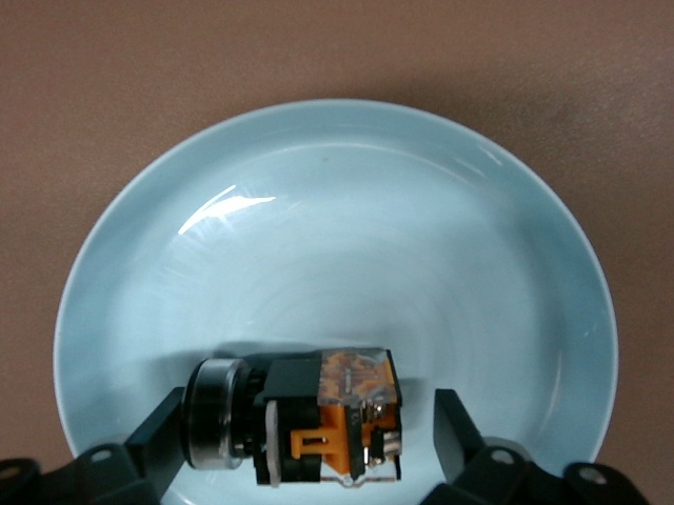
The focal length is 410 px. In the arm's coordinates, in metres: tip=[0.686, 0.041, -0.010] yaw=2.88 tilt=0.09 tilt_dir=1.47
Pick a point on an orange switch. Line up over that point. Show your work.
Orange switch: at (326, 422)
Spot straight below the gripper: (314, 411)
Gap right in the picture ≈ 0.007 m
Gap up in the picture ≈ 0.021 m (measured parallel to the ground, though from here the point appears below the landing spot)
Picture right, in the arm's axes = (cos(yaw), sin(yaw)) = (cos(2.88), sin(2.88)) = (-0.966, 0.259)
Picture up, in the arm's axes = (-sin(yaw), cos(yaw)) = (-0.259, -0.966)
Move = gap right × picture right + gap up × picture up = 0.007 × (-0.966, 0.259) + 0.021 × (-0.259, -0.966) = (-0.012, -0.018) m
Target = tip + move = (0.686, 0.041) + (-0.012, -0.018) = (0.674, 0.023) m
Distance to move = √((-0.012)² + (-0.018)²) = 0.022 m
Lined up before the move (within 0.02 m)? 0.022 ≥ 0.02, so no
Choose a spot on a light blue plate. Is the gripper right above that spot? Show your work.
Light blue plate: at (347, 231)
Spot straight below the gripper: (314, 411)
Gap right in the picture ≈ 0.014 m
Gap up in the picture ≈ 0.074 m
Picture right, in the arm's axes = (cos(yaw), sin(yaw)) = (cos(2.88), sin(2.88)) = (-0.966, 0.259)
Picture up, in the arm's axes = (-sin(yaw), cos(yaw)) = (-0.259, -0.966)
Move = gap right × picture right + gap up × picture up = 0.014 × (-0.966, 0.259) + 0.074 × (-0.259, -0.966) = (-0.033, -0.068) m
Target = tip + move = (0.686, 0.041) + (-0.033, -0.068) = (0.653, -0.027) m
Distance to move = √((-0.033)² + (-0.068)²) = 0.076 m
Lined up (within 0.02 m)? 0.076 ≥ 0.02, so no
